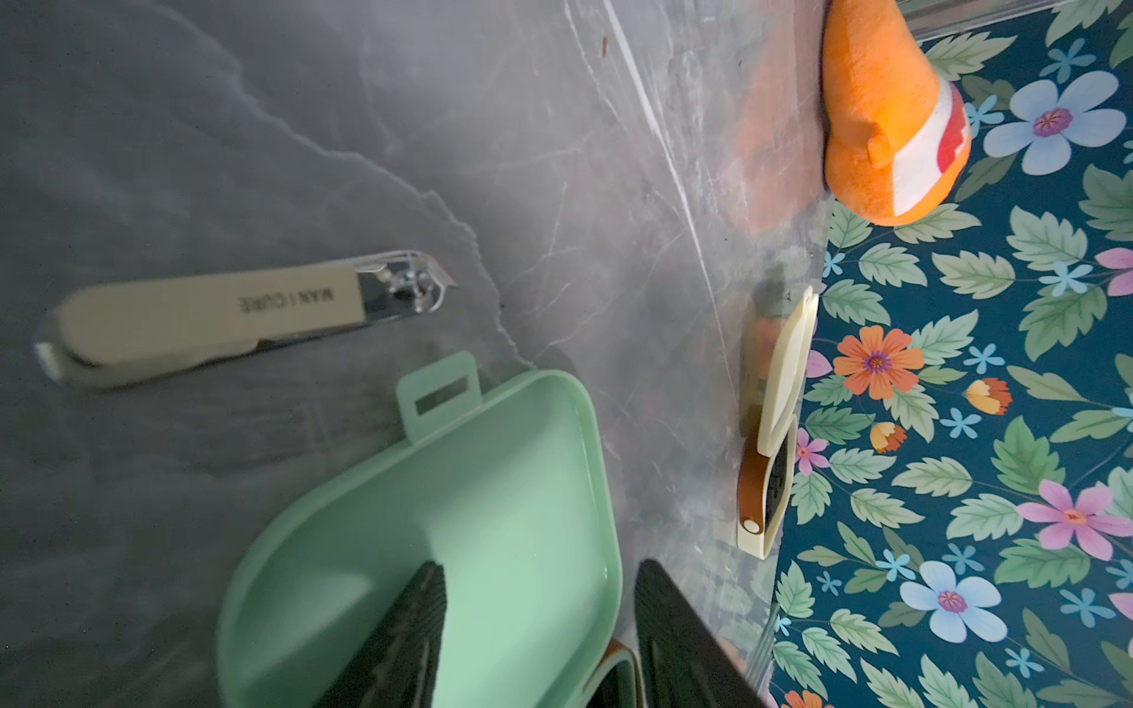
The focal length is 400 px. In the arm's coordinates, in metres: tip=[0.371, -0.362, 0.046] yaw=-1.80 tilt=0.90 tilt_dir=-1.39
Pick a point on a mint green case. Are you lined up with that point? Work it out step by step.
Mint green case: pixel (485, 495)
Going straight down, the gripper lands at: (480, 538)
Offset right in the image ~ 0.003 m
Offset up in the image ~ 0.011 m
Image right, in the arm's axes = (cos(yaw), sin(yaw)) = (cos(-1.80), sin(-1.80)) = (-0.227, -0.974)
Image up, in the arm's axes = (-sin(yaw), cos(yaw)) = (0.974, -0.227)
Move = offset right * image right + offset up * image up = 0.003 * (-0.227, -0.974) + 0.011 * (0.974, -0.227) = (0.010, -0.005) m
Target = tip + move = (0.371, -0.362) + (0.010, -0.005) = (0.381, -0.367) m
Distance to move = sqrt(0.010**2 + (-0.005)**2) = 0.011 m
Lined up (within 0.02 m)? 0.011 < 0.02, so yes
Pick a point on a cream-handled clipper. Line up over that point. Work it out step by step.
Cream-handled clipper: pixel (127, 333)
Going straight down, the gripper lands at: (480, 538)
Offset right in the image ~ -0.062 m
Offset up in the image ~ 0.059 m
Image right, in the arm's axes = (cos(yaw), sin(yaw)) = (cos(-1.80), sin(-1.80)) = (-0.227, -0.974)
Image up, in the arm's axes = (-sin(yaw), cos(yaw)) = (0.974, -0.227)
Move = offset right * image right + offset up * image up = -0.062 * (-0.227, -0.974) + 0.059 * (0.974, -0.227) = (0.072, 0.047) m
Target = tip + move = (0.371, -0.362) + (0.072, 0.047) = (0.443, -0.315) m
Distance to move = sqrt(0.072**2 + 0.047**2) = 0.086 m
Lined up already (within 0.02 m)? 0.086 >= 0.02, so no
